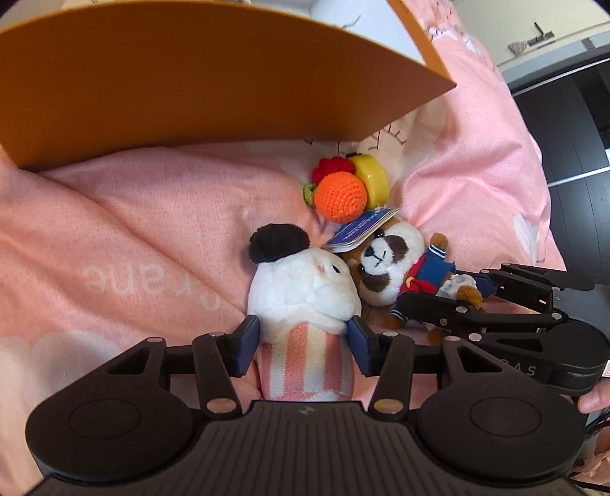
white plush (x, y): (301, 290)
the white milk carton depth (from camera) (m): White milk carton not found
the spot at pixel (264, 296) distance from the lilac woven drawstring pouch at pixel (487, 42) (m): Lilac woven drawstring pouch not found
